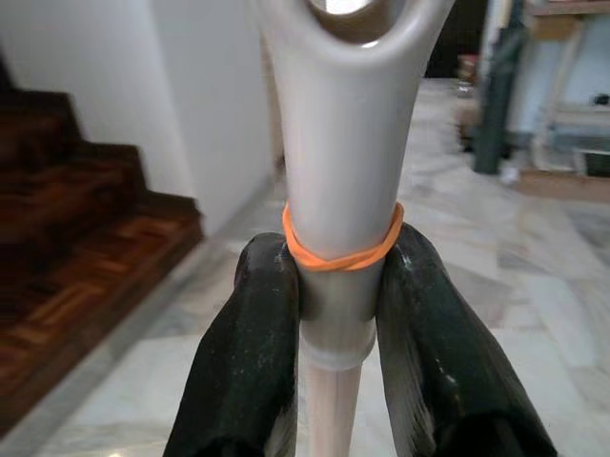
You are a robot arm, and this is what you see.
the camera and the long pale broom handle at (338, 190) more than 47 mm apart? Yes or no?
Yes

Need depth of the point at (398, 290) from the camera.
Maybe 74 mm.

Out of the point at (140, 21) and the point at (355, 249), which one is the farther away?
Looks like the point at (140, 21).

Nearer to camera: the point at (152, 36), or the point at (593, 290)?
The point at (152, 36), by the look of it.

